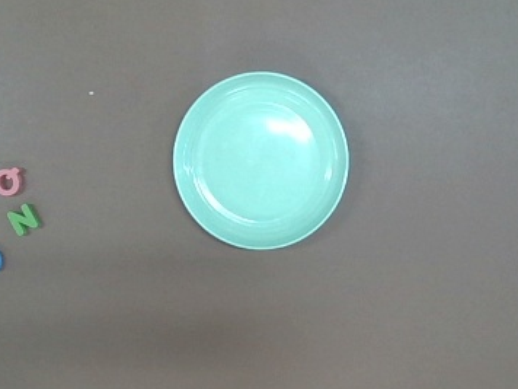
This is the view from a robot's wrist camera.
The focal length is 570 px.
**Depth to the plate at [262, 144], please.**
Roughly 65.0 cm.

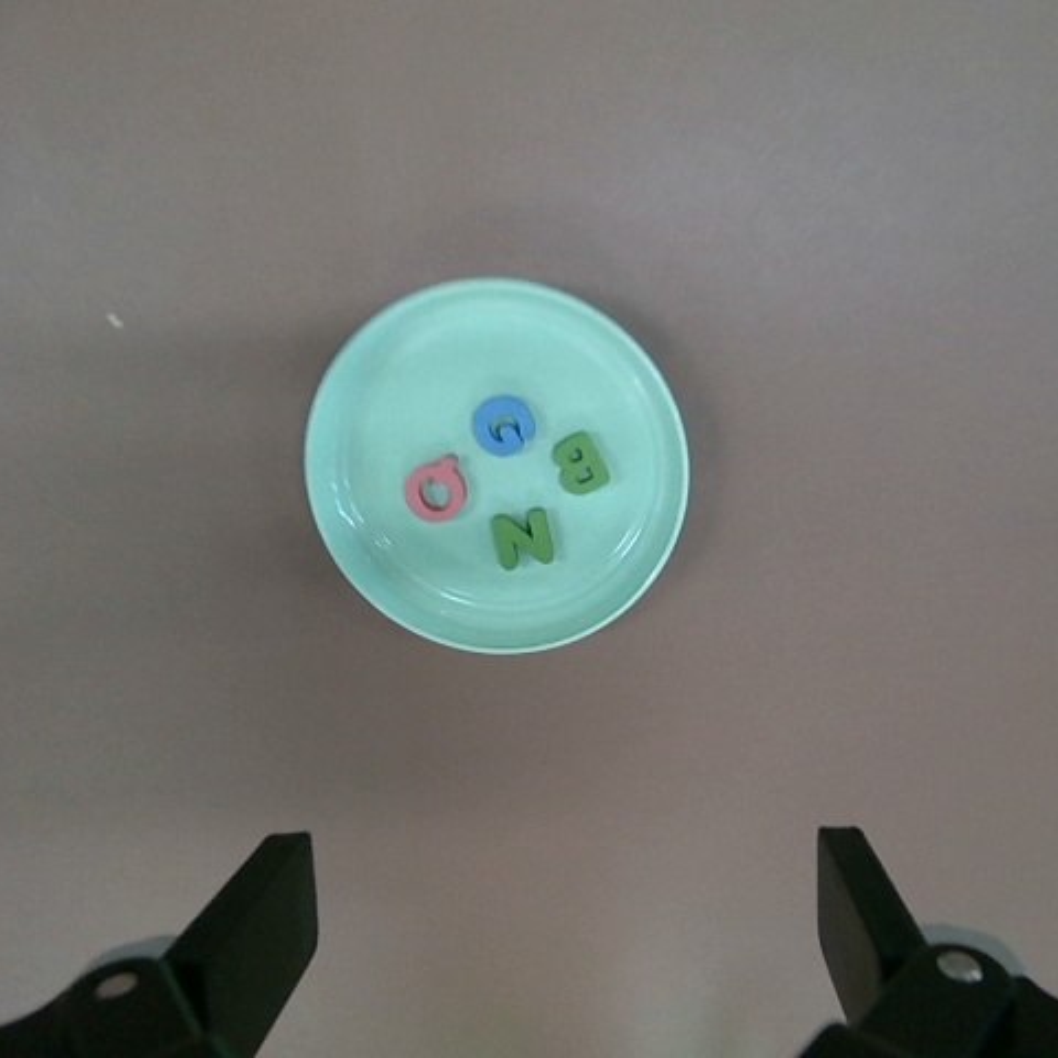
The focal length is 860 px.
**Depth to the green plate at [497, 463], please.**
Roughly 45.9 cm.

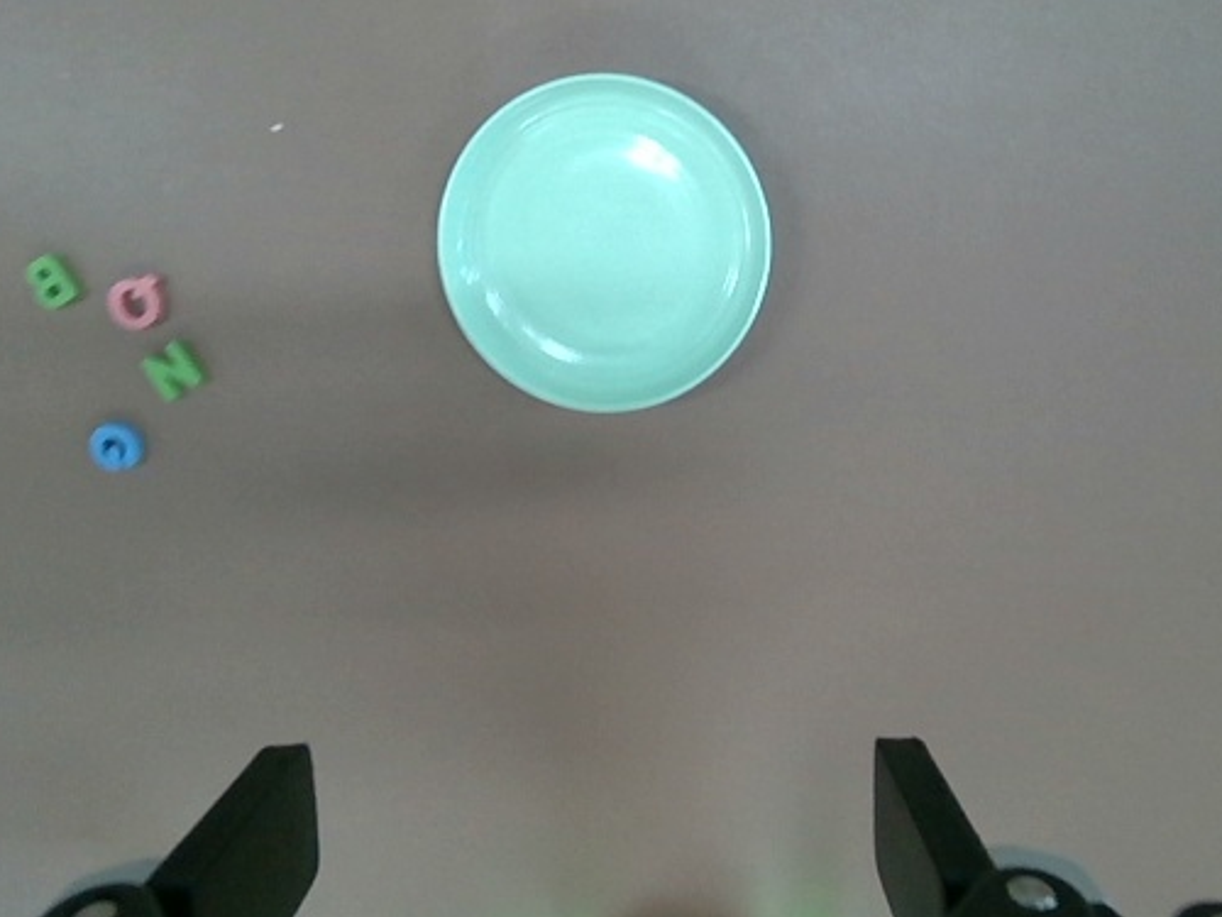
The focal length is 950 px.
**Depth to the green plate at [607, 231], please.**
Roughly 57.6 cm.

